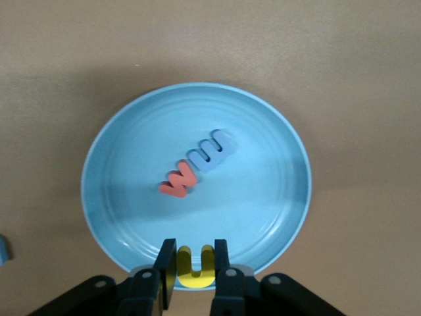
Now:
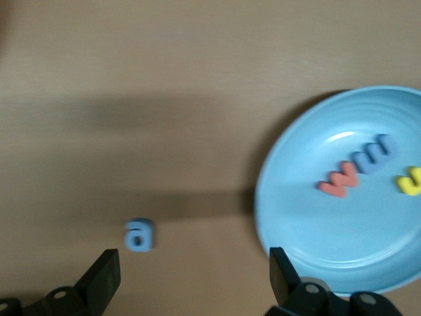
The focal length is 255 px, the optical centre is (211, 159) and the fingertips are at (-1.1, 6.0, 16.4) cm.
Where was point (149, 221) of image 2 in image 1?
[1, 235]
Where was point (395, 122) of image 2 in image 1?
[229, 116]
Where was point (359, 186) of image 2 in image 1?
[198, 185]
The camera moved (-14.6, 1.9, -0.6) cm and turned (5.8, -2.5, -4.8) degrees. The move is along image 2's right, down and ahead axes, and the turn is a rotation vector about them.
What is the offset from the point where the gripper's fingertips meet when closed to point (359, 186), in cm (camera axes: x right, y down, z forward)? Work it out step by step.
In image 1: (198, 185)
Lens distortion: small
Corrected for the turn = (198, 185) rotated by (-5.8, 2.5, 4.8) degrees = (206, 211)
Disparity in x = 206 − 359 = -153 px
Pixels from centre = 206 − 211 = -5 px
Depth = (focal length × move right − pixels from centre × move ahead) ÷ disparity = (255 × (-14.6) − (-5) × (-0.6)) ÷ (-153) = (-3723 − 3) ÷ (-153) = -3726 ÷ (-153) = 24.4 cm
Right of the camera ≈ 14.3 cm
Down from the camera ≈ 2.7 cm
From the fingertips = (right, down, depth) − fingertips = (14.3, 2.7, 24.4) − (-1.1, 6.0, 16.4) = (15.4, -3.3, 8.0) cm
Between the fingers? no
